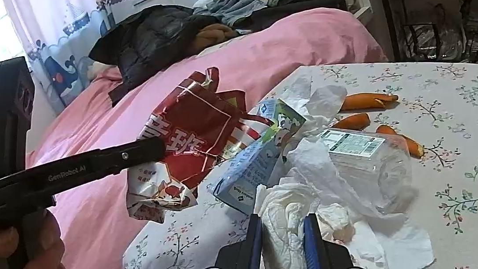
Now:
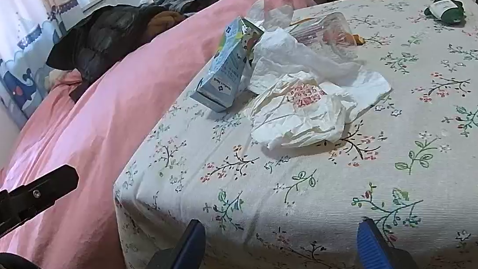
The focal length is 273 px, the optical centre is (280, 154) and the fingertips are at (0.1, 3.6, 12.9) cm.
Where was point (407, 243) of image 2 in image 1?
out of view
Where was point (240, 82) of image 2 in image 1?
[269, 179]
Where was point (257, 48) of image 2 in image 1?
[290, 155]
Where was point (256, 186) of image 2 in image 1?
out of view
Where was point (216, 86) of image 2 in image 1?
[235, 196]
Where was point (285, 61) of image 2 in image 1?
[321, 184]
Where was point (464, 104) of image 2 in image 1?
out of view
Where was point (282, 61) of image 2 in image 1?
[317, 183]
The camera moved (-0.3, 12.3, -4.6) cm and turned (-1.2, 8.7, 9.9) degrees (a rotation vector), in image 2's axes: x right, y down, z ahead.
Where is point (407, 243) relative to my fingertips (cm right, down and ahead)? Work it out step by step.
Match in image 1: out of view, so can't triangulate
Estimated depth ≈ 15.6 cm
Right of the camera ≈ 8.3 cm
Down from the camera ≈ 5.8 cm
Offset = (right, down, depth) - fingertips = (8.3, 5.8, 15.6) - (0.1, 3.6, 12.9) = (8.2, 2.2, 2.7) cm
Between the fingers? no
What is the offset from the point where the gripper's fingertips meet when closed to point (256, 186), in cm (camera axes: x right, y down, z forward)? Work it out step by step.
Match in image 1: out of view, so can't triangulate
Estimated depth ≈ 22.0 cm
Right of the camera = (x - centre x) × depth / focal length = (256 - 280) × 22.0 / 273 = -1.9 cm
Down from the camera = (y - centre y) × depth / focal length = (186 - 154) × 22.0 / 273 = 2.6 cm
Offset = (right, down, depth) - fingertips = (-1.9, 2.6, 22.0) - (0.1, 3.6, 12.9) = (-2.0, -1.0, 9.1) cm
Between the fingers? no
